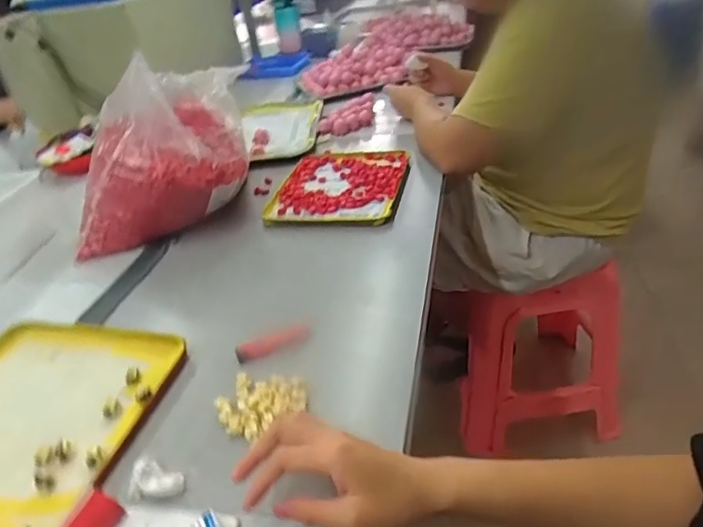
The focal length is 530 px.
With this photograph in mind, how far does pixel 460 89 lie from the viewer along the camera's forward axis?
3.923ft

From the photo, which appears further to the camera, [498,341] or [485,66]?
[498,341]

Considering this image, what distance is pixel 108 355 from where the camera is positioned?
570 millimetres

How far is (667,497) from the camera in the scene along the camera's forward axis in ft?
1.202

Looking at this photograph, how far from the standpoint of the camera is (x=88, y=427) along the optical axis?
518 millimetres

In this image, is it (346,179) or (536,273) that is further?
(536,273)

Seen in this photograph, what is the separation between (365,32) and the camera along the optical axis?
1.746 m

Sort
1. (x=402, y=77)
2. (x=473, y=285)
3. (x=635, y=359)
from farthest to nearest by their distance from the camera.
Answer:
1. (x=635, y=359)
2. (x=402, y=77)
3. (x=473, y=285)

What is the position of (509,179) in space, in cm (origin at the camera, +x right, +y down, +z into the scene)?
(29.4, -15.6, 98.6)

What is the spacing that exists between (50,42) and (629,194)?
1148 mm

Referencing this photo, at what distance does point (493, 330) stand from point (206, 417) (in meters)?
0.736

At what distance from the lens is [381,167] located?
35.26 inches

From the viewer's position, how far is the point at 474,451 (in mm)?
1216

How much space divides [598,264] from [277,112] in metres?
0.781

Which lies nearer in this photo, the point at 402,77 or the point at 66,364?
the point at 66,364

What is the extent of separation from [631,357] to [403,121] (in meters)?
1.564

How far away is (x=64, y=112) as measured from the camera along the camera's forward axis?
1.122 meters

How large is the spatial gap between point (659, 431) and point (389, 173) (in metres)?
1.201

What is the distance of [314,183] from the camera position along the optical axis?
0.891 m

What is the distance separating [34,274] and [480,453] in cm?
97.3

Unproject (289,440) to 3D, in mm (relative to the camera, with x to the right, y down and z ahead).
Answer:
(-46, 131, 392)

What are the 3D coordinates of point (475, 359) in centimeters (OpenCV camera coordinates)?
(27.2, 21.2, 116.6)

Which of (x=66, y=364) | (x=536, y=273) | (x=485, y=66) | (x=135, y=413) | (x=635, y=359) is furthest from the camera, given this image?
(x=635, y=359)
